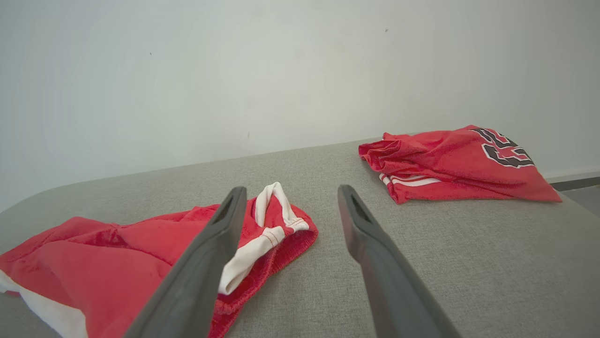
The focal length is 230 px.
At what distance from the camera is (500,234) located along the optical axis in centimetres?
22.7

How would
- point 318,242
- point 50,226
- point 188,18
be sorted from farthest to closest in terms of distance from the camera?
point 188,18 > point 50,226 > point 318,242

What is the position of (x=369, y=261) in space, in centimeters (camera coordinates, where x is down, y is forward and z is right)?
(2.5, 7.6, 2.3)

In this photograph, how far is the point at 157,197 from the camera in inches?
14.79

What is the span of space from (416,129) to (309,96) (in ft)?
1.003

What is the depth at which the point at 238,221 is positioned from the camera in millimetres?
95

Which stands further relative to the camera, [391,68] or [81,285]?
[391,68]

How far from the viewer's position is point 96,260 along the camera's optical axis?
0.717 ft

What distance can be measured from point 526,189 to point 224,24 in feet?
2.094

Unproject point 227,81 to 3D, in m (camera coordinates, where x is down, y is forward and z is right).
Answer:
(-0.267, 0.582, -0.184)

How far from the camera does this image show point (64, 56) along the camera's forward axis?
55.6cm

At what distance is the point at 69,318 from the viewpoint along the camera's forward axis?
0.213 metres

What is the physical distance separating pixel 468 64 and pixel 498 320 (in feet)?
2.020

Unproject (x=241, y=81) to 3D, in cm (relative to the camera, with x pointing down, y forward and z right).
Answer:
(-26.6, 58.2, -14.9)

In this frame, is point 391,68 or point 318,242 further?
point 391,68

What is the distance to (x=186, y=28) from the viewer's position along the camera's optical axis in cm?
52.8

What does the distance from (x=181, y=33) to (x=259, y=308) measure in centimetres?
62.6

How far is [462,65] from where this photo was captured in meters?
0.552

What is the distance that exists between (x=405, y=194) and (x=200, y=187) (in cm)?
31.2

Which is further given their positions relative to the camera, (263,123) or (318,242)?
(263,123)

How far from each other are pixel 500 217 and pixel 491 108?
51.7cm

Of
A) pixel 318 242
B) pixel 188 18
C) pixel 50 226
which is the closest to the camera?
pixel 318 242

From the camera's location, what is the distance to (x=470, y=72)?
0.559 metres
